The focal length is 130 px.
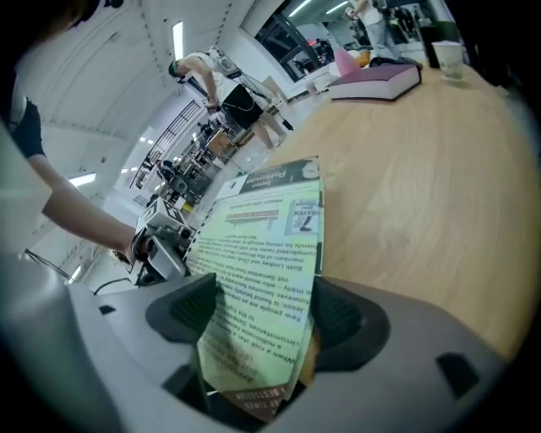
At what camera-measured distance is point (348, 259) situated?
0.335 feet

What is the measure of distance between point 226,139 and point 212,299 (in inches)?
156.67

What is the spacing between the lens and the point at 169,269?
145mm

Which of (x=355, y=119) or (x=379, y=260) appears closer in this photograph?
(x=379, y=260)

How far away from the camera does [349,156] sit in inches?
6.18

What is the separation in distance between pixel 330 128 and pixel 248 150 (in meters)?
2.734

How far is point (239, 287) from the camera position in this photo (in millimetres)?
94

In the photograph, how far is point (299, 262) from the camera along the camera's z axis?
0.087 m

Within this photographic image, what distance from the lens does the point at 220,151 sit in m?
3.312

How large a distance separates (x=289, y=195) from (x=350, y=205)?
0.073 metres

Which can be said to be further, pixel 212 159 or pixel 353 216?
pixel 212 159

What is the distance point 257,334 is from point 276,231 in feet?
0.257

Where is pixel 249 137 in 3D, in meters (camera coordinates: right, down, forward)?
(-0.403, -2.269, 3.280)

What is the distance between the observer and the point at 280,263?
0.304ft

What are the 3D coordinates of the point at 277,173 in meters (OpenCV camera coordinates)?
(0.015, -0.048, 0.138)

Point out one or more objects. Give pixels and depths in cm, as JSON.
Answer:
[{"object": "cover", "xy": [265, 253], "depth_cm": 10.0}]

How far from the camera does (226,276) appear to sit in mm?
102

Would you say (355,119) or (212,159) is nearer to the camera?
(355,119)
